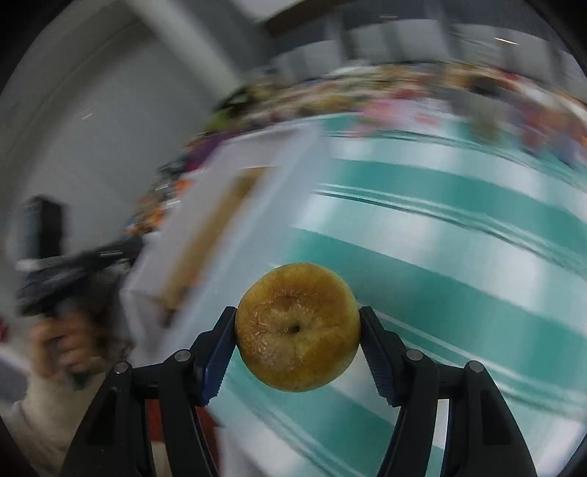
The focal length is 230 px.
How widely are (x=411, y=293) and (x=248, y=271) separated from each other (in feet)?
0.743

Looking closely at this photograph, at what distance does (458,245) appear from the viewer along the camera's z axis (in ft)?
0.762

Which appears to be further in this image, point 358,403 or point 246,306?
point 358,403

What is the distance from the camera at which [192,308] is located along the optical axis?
26.9 cm

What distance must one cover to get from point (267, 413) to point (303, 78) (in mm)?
1574

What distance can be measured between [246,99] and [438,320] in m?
1.685

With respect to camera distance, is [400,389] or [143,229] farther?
[143,229]

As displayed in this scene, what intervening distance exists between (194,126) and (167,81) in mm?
797

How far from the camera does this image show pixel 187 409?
0.050 metres

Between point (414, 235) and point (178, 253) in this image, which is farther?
point (178, 253)

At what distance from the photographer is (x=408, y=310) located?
231 mm

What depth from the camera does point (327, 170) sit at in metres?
0.414

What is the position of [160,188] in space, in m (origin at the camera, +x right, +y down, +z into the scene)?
(-0.661, -0.312, 0.928)

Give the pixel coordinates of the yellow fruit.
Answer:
(297, 326)

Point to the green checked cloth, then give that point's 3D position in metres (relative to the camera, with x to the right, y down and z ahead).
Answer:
(458, 257), at (0.198, 0.006, 0.226)

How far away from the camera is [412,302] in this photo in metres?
0.233

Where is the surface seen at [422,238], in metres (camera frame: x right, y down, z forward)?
(0.166, -0.018, 0.264)

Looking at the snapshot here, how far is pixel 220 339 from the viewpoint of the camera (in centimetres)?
8.8

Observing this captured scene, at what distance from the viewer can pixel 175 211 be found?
0.499 m
